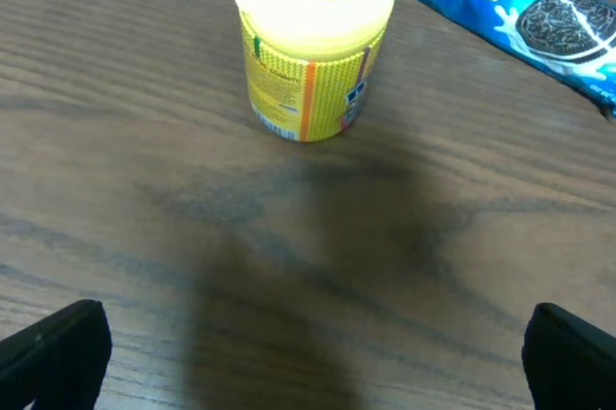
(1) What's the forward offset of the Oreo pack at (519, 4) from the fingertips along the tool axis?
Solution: 16.9 centimetres
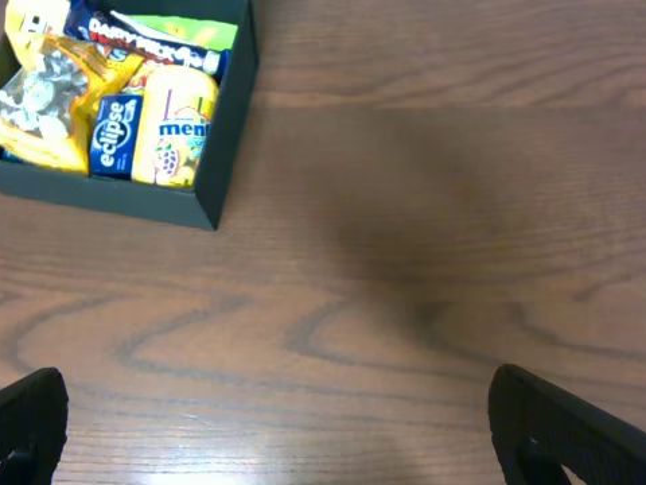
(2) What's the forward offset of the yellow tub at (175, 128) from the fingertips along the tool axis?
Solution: 26.4 centimetres
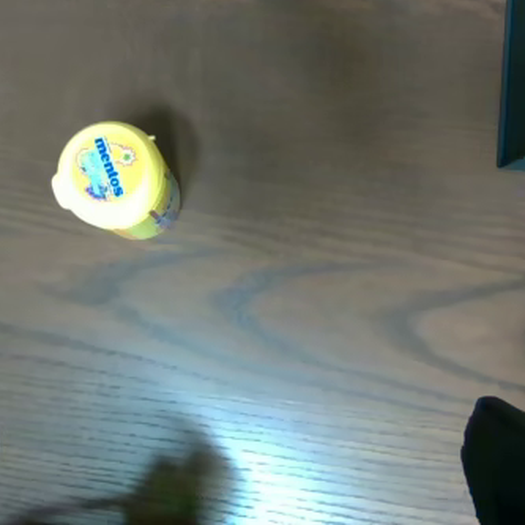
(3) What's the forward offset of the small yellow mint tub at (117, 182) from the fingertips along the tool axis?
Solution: 17.8 centimetres
